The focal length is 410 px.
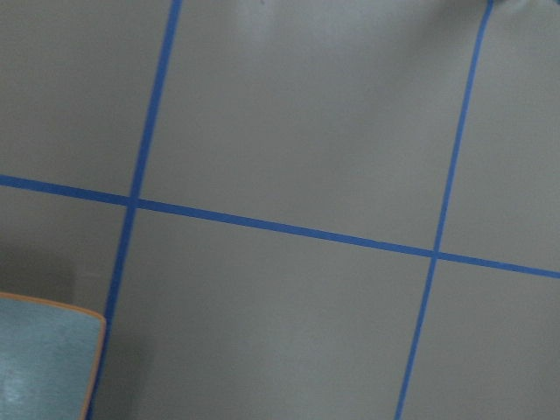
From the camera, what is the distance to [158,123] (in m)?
0.429

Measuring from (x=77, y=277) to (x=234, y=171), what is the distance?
19.8cm

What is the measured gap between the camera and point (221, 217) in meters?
0.460

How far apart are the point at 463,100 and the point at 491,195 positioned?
145 millimetres

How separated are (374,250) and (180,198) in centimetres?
25.7

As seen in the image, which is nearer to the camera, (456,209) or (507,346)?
(456,209)

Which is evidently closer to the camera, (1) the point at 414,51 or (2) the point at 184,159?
(2) the point at 184,159

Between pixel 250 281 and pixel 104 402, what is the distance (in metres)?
0.202

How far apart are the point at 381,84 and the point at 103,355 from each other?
45.2cm

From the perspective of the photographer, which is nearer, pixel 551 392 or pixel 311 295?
pixel 311 295

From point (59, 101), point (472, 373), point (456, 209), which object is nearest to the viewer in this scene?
point (59, 101)

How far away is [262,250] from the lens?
18.88 inches

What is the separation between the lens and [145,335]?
0.443 m

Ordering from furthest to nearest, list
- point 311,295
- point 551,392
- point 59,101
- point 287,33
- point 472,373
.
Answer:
point 551,392, point 472,373, point 311,295, point 287,33, point 59,101

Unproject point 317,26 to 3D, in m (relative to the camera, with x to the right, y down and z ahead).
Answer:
(0.044, -0.218, 0.478)

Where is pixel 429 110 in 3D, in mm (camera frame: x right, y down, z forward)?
(198, -135, 541)

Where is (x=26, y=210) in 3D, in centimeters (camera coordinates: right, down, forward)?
(-24.7, -0.1, 39.5)

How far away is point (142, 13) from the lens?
415 mm

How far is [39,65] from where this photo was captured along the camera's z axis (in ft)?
1.274

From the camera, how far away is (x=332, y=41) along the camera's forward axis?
487 mm

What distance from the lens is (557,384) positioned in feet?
2.215

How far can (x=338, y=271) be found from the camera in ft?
1.694

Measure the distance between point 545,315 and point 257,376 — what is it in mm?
481
